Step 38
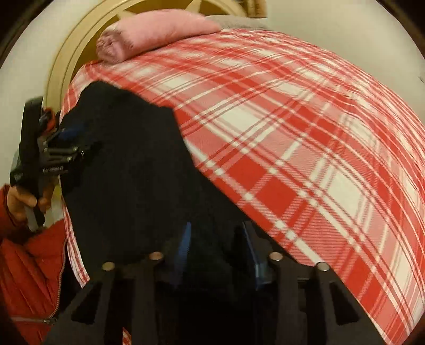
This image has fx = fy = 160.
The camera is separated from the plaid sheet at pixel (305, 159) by 174 millimetres.
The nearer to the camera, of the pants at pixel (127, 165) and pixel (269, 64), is the pants at pixel (127, 165).
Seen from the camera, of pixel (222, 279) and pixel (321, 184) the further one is pixel (321, 184).
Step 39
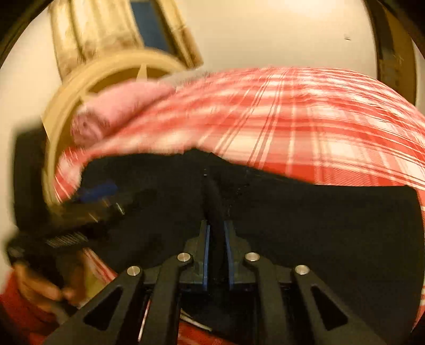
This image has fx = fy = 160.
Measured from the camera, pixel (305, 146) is 222 millimetres away.
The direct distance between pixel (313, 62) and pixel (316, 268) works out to 2219 millimetres.
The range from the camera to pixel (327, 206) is 120 millimetres.
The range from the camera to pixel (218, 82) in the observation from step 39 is 800 millimetres.
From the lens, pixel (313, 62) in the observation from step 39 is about 1287 millimetres away.
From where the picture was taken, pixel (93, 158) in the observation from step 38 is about 175 millimetres away.
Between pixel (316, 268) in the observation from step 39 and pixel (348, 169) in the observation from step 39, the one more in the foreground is pixel (316, 268) in the observation from step 39.
